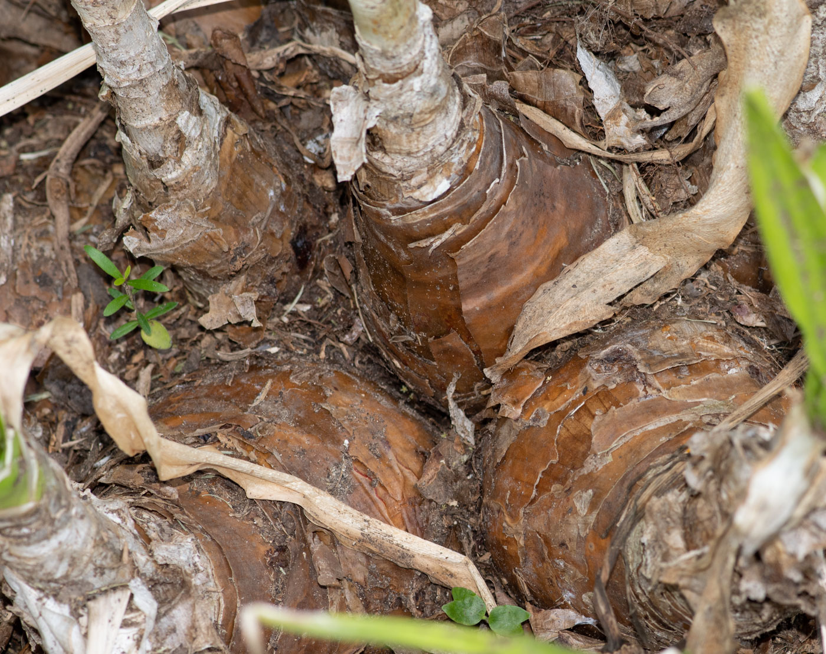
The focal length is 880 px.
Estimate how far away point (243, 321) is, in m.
0.28
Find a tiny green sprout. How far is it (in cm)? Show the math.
Position in the image: (128, 301)
Edges: (90, 245), (167, 348)
Size in pixels = sqrt((167 - 90)^2 + (348 - 245)^2) = 129 px
Actual size ≈ 4.0 cm
Distance from the camera = focal length * actual size / size in pixels = 880 * 4.0 / 129 = 27.3 cm
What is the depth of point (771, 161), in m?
0.14
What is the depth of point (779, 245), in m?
0.14
